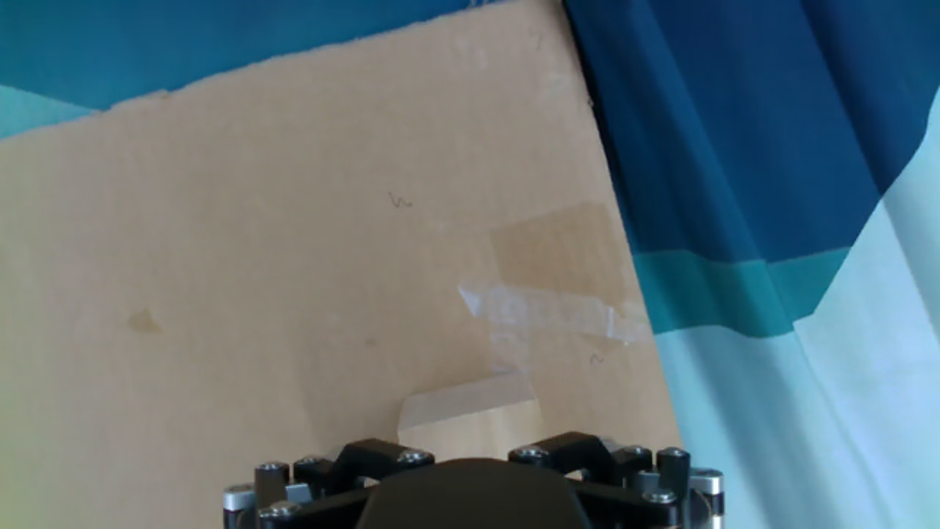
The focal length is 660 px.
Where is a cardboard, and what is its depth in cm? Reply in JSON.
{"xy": [256, 221], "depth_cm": 32.6}
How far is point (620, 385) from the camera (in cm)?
33.3
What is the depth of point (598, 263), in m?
0.33
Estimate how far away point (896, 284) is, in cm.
34.1
